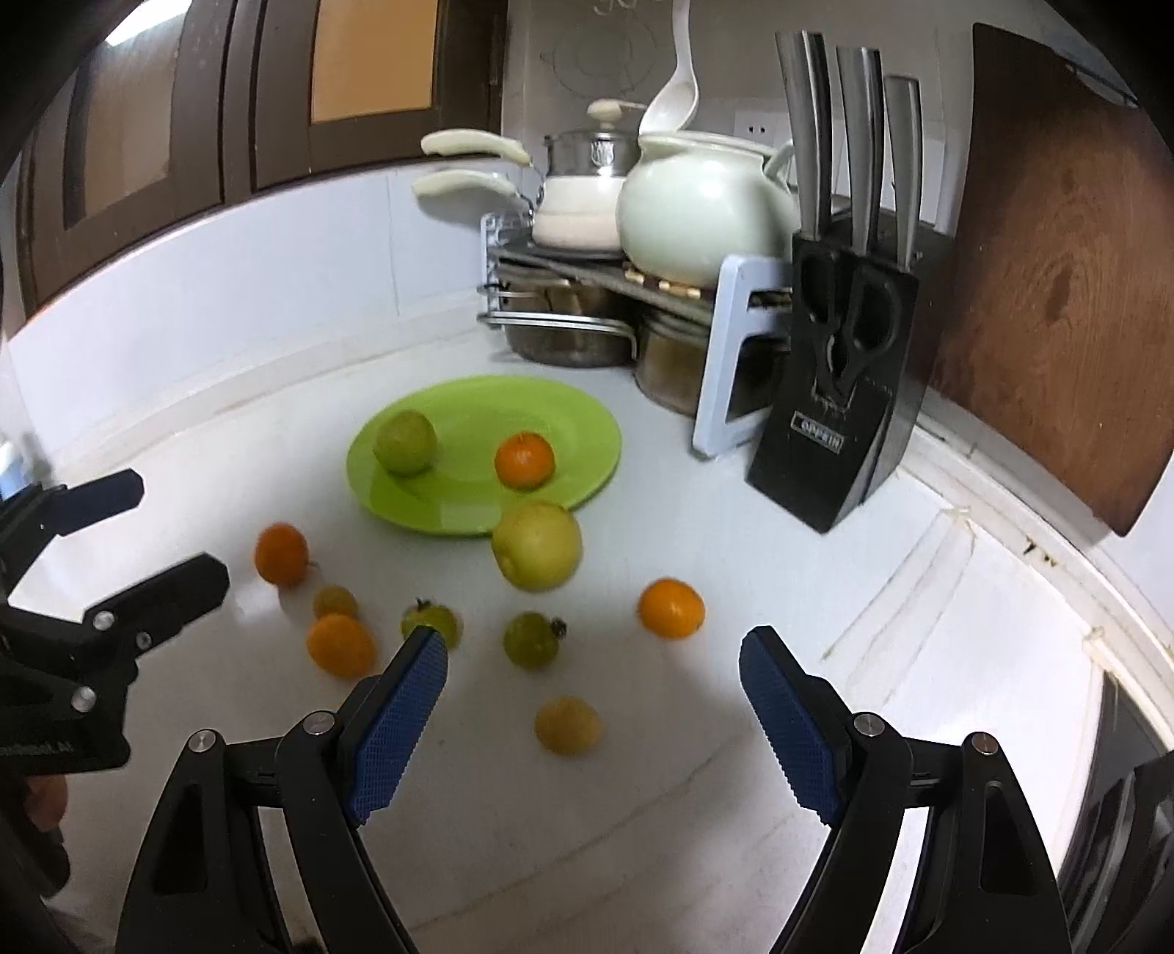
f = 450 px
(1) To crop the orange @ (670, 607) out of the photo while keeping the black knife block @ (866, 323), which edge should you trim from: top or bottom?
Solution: bottom
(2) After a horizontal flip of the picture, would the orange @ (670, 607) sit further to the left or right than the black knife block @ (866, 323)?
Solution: right
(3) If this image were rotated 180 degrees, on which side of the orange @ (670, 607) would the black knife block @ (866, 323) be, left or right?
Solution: left
